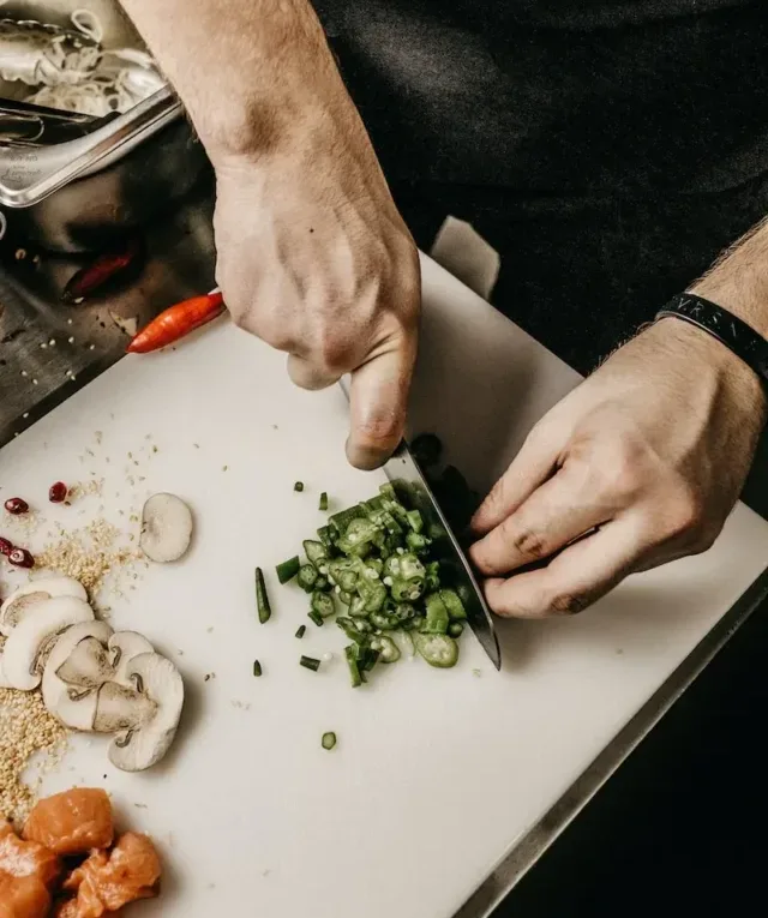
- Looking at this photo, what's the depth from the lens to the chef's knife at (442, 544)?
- 65cm or so.
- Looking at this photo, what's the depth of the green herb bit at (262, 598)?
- 68cm or so.
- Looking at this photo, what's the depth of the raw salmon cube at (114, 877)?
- 62cm or so.
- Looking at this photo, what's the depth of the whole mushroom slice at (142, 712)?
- 65cm or so.
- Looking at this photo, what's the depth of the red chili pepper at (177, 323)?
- 72cm or so.
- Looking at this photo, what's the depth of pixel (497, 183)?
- 75cm or so.
